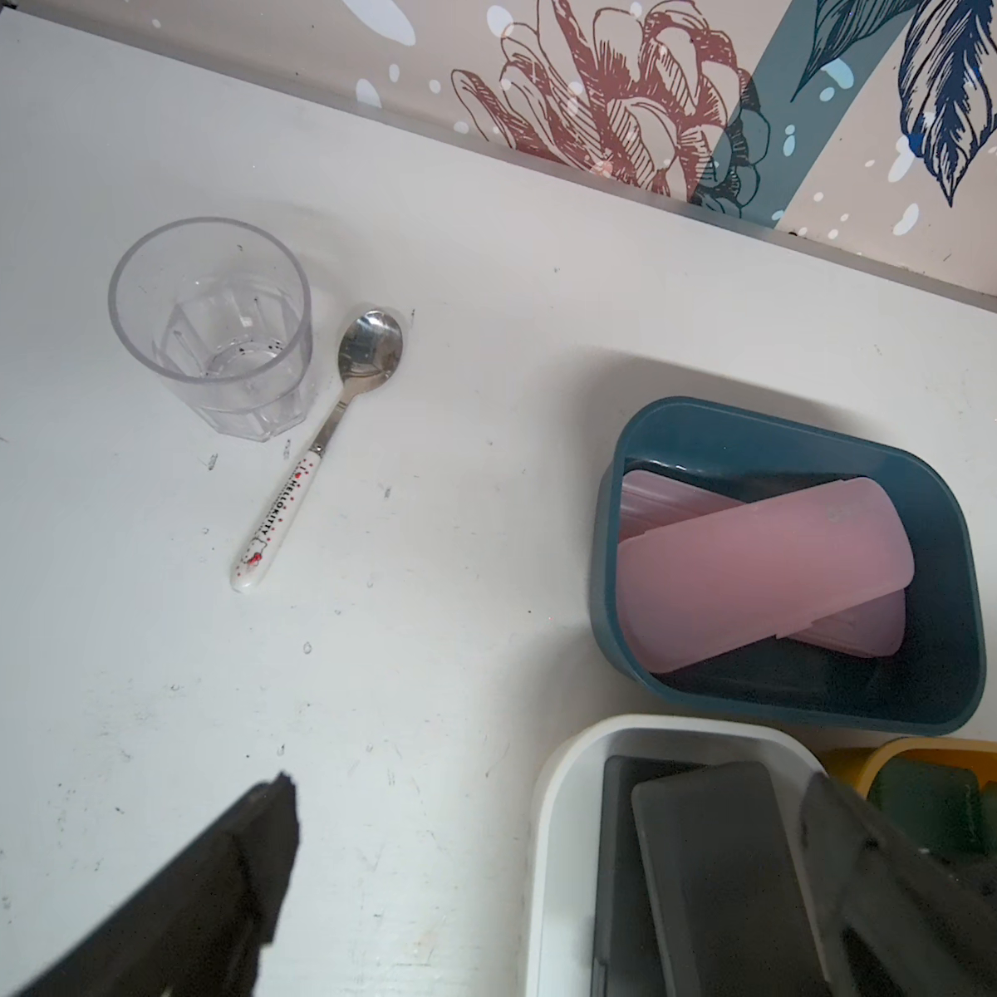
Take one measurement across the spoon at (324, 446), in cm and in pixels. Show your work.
Real size ≈ 16.5 cm
Opposite edges: (263, 577), (387, 313)
Apparent size = √((387 − 263)² + (577 − 313)²) = 292 px
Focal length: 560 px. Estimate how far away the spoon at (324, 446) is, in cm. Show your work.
Distance = focal length × real size ÷ apparent size = 560 × 16.5 ÷ 292 = 31.6 cm
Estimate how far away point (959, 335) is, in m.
0.517
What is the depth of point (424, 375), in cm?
37.2
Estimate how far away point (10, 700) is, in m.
0.269
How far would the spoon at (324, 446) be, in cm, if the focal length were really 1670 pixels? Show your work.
Distance = focal length × real size ÷ apparent size = 1670 × 16.5 ÷ 292 = 94.4 cm
